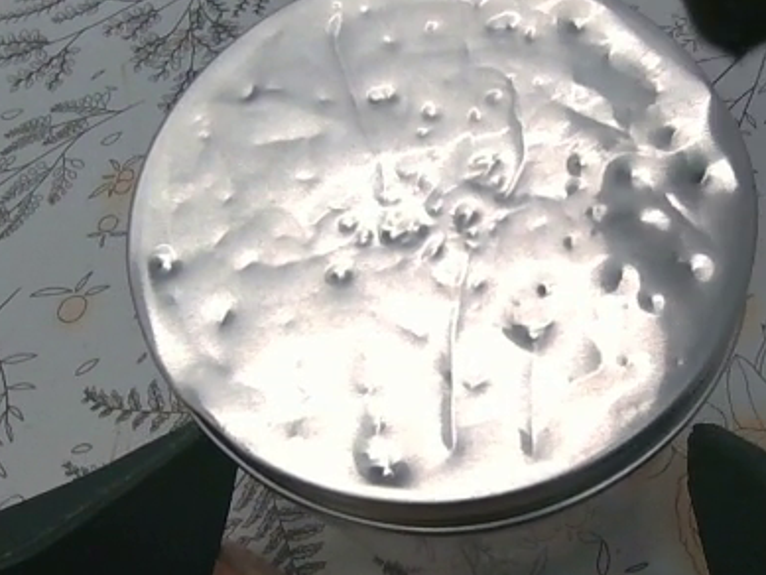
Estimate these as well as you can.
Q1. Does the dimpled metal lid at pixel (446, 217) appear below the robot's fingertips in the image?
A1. No.

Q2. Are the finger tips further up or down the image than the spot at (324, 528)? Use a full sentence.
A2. In the image, the finger tips appear further up.

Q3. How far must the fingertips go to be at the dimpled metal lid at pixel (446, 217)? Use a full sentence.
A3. The separation between the fingertips and the dimpled metal lid at pixel (446, 217) measures 0.060 meters.

